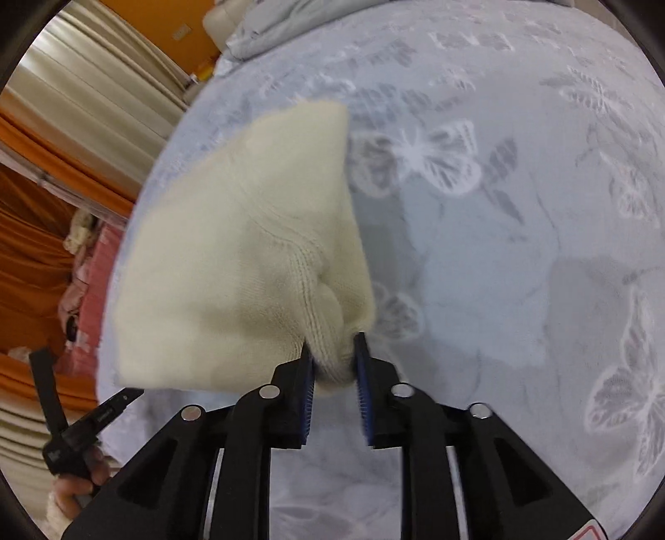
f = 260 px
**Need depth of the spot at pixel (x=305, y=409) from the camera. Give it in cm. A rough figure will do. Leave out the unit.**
8

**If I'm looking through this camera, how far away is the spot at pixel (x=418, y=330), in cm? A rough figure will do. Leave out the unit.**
14

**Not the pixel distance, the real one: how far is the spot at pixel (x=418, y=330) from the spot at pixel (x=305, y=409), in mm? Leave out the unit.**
87

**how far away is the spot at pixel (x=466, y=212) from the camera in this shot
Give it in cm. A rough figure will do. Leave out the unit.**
15

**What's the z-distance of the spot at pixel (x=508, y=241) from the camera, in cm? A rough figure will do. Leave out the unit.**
13

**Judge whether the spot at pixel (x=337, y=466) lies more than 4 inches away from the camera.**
Yes

